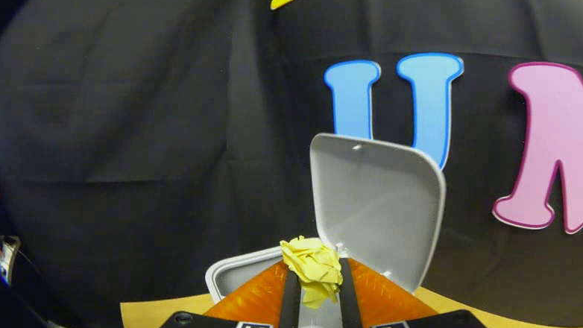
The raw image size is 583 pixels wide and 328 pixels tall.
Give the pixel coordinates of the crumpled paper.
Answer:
(314, 269)

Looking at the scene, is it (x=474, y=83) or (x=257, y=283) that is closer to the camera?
(x=257, y=283)

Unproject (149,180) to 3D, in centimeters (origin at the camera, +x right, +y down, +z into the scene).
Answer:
(-56.4, 7.1, 82.3)

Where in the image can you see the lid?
[380,209]

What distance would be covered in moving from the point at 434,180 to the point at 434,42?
1.161 ft

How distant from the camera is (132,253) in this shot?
865mm

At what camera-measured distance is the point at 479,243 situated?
0.321 m

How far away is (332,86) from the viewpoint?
1.727 ft

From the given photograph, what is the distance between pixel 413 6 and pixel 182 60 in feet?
2.412

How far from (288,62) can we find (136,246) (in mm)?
1079

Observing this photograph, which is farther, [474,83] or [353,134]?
[353,134]

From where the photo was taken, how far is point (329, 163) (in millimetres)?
268

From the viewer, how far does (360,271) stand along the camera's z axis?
0.378 ft

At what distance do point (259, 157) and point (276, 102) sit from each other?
0.617 ft

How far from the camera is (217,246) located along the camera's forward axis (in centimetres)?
85.7

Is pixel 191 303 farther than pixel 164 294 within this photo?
No

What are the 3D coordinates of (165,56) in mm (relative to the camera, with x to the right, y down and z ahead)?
(-499, -467, 742)

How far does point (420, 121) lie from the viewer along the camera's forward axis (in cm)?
38.6

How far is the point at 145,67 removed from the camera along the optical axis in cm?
71.3
